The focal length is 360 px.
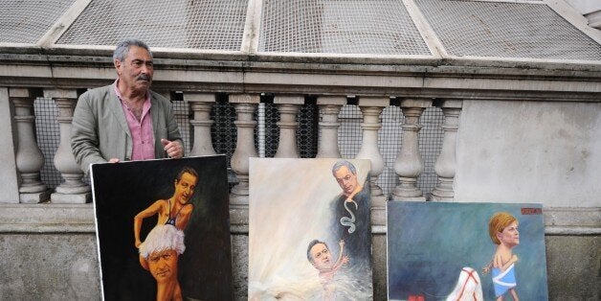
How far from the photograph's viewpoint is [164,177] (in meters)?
2.26

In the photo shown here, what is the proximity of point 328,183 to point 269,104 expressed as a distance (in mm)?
791

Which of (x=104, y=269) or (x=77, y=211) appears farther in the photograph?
(x=77, y=211)

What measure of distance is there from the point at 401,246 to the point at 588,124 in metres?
1.68

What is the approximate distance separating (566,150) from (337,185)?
176 centimetres

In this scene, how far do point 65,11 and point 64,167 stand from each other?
115cm

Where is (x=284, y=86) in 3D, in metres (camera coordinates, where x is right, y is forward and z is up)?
(-0.11, 2.47, 0.43)

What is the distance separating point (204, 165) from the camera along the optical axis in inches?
94.0

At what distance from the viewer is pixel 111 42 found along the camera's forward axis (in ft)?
7.97

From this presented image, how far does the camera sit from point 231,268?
255 centimetres

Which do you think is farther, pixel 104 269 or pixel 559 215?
pixel 559 215

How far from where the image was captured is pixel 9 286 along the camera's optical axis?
2551 mm

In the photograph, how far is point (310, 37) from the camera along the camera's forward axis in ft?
8.51

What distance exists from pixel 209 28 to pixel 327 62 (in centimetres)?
91

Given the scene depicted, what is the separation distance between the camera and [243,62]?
7.79 ft

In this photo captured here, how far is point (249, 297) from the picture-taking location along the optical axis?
98.9 inches

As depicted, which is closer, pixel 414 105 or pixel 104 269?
pixel 104 269

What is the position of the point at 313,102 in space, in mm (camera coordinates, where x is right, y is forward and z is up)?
(95, 2660, 354)

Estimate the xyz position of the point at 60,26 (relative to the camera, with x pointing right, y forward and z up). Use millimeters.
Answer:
(-1660, 2514, 858)

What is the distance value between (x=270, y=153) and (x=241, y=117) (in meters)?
0.91

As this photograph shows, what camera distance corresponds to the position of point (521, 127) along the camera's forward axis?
267 cm
